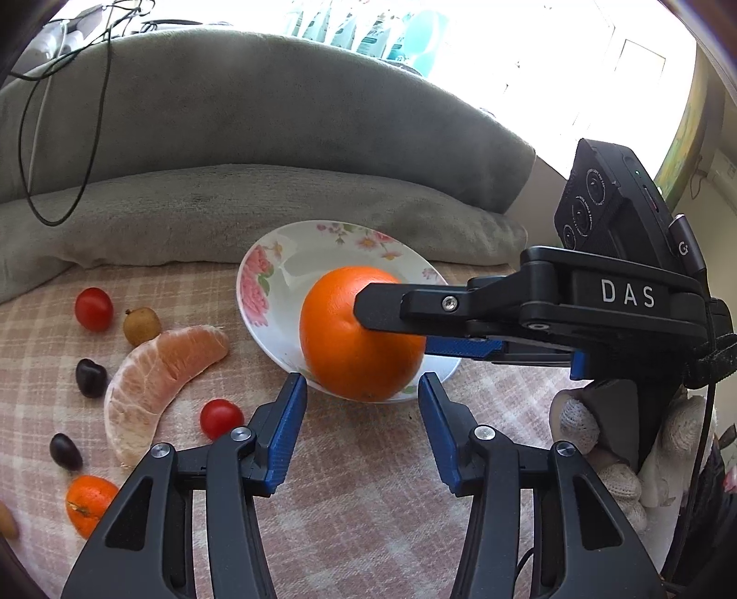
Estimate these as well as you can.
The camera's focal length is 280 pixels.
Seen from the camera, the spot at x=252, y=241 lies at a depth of 22.2 cm.
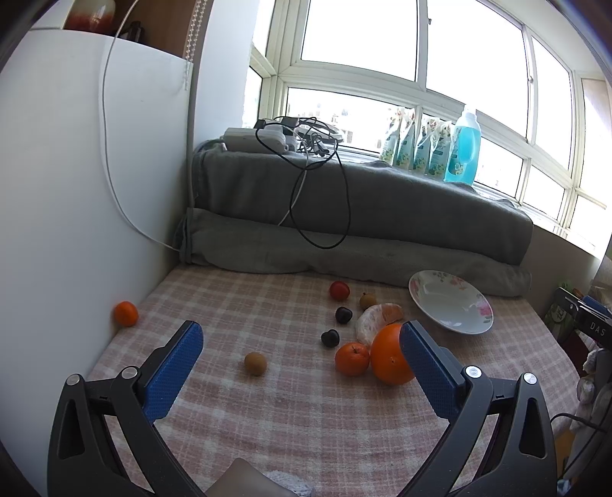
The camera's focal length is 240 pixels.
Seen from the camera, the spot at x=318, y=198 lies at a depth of 41.9 cm.
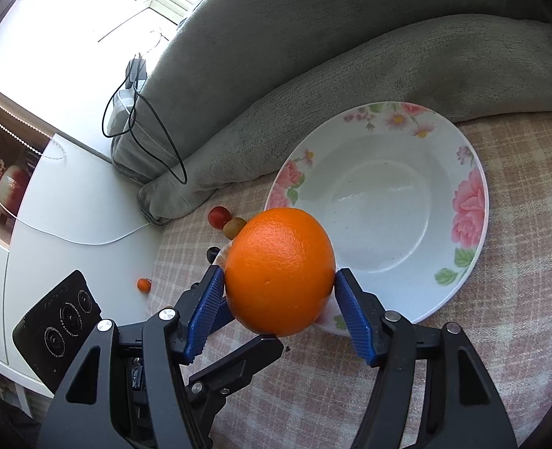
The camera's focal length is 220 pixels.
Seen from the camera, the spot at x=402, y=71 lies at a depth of 12.1 cm.
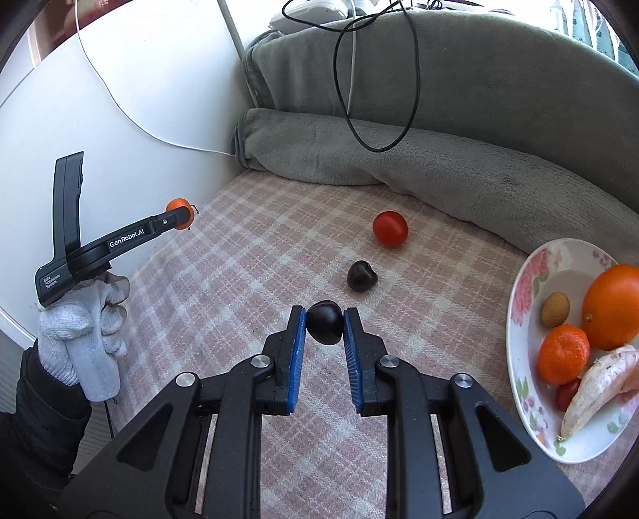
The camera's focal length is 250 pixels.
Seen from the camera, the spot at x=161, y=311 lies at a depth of 23.5 cm.
